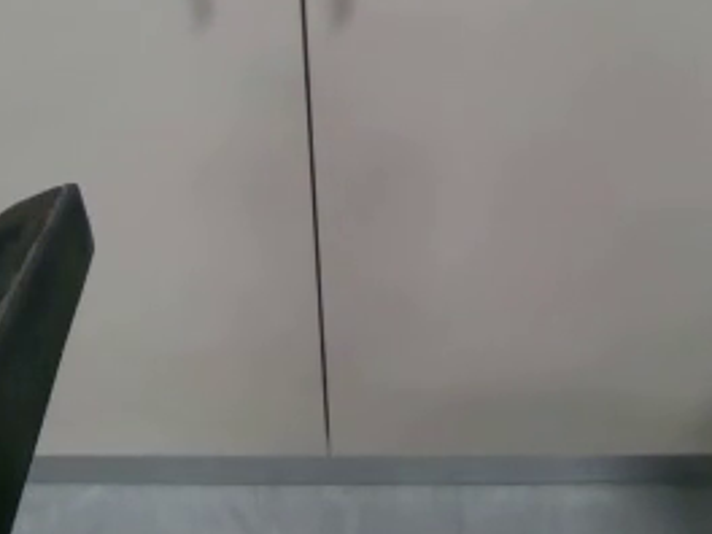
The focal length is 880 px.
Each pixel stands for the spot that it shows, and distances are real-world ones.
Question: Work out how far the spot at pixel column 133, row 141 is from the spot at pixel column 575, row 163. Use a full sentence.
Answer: The distance from the spot at pixel column 133, row 141 to the spot at pixel column 575, row 163 is 0.289 metres.

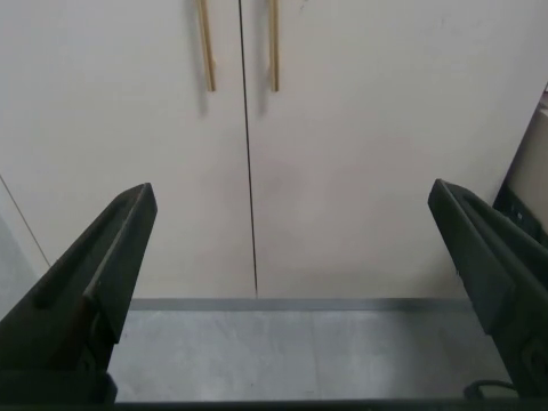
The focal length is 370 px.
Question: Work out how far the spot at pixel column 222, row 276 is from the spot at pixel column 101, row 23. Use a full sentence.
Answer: The distance from the spot at pixel column 222, row 276 to the spot at pixel column 101, row 23 is 0.468 metres.

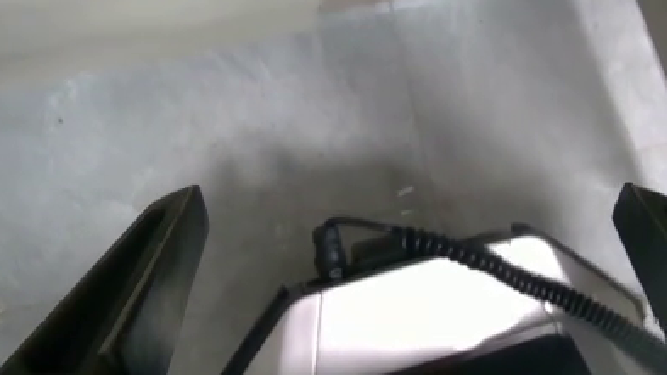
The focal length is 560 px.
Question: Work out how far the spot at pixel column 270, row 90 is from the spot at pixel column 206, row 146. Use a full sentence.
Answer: The distance from the spot at pixel column 270, row 90 to the spot at pixel column 206, row 146 is 0.103 metres.

